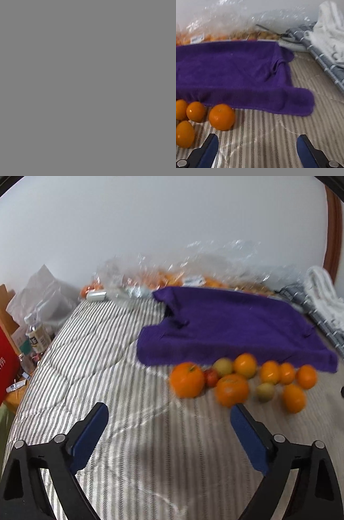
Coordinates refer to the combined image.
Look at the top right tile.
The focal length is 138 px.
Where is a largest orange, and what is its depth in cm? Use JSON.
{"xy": [221, 116], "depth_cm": 18.5}
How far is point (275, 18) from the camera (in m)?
0.365
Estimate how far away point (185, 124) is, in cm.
17.6
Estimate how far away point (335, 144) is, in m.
0.176
